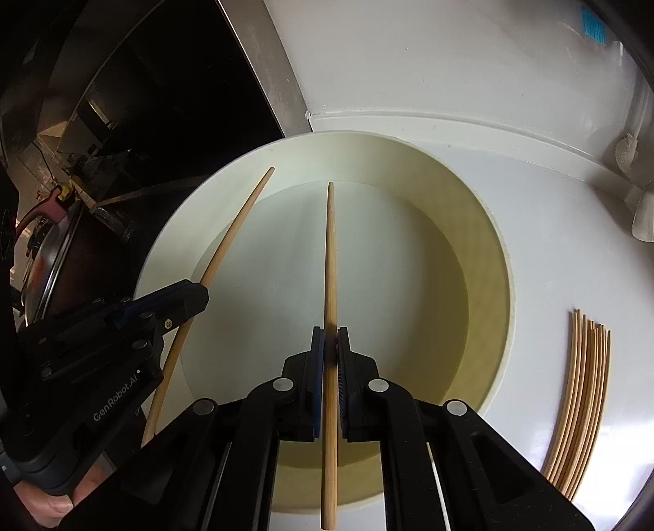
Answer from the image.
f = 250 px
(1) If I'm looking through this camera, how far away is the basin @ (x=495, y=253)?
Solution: Roughly 12.4 cm
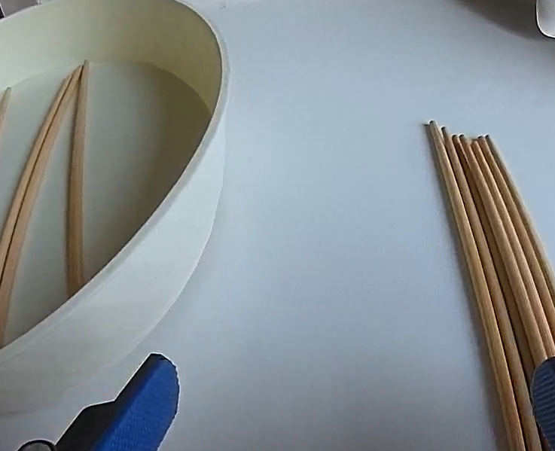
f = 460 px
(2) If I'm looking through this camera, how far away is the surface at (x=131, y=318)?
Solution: Roughly 18.2 cm
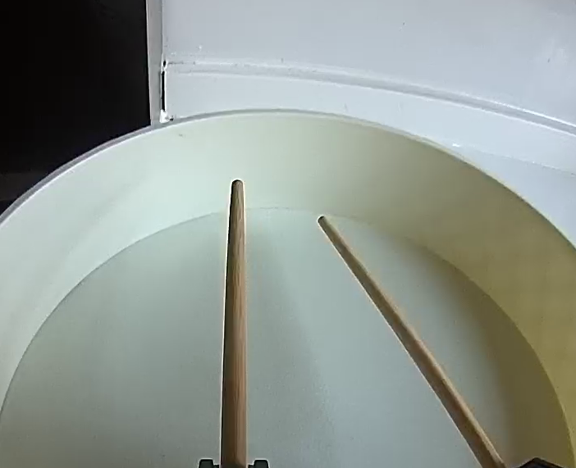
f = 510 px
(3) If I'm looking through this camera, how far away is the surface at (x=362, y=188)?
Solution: Roughly 26.1 cm
